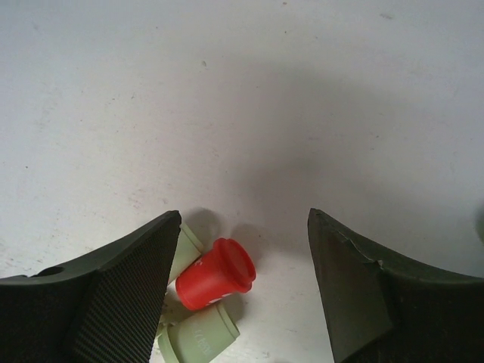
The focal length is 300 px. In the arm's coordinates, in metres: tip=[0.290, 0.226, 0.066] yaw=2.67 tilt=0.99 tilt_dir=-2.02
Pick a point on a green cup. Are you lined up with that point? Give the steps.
Green cup: pixel (195, 340)
Where the gripper would land if lowered vertically: (239, 219)
Error right in the image: about -0.025 m
Error up in the image: about -0.070 m
Image right, in the arm's axes = (cos(yaw), sin(yaw)) = (cos(2.67), sin(2.67)) = (-0.891, 0.454)
Image up, in the arm's axes = (-sin(yaw), cos(yaw)) = (-0.454, -0.891)
Move = error right * image right + error up * image up = -0.025 * (-0.891, 0.454) + (-0.070) * (-0.454, -0.891) = (0.054, 0.051) m
Target = tip + move = (0.290, 0.226) + (0.054, 0.051) = (0.344, 0.277) m
Length of the move = sqrt(0.054^2 + 0.051^2) = 0.074 m
Lined up (within 0.02 m)? 0.074 >= 0.02, so no
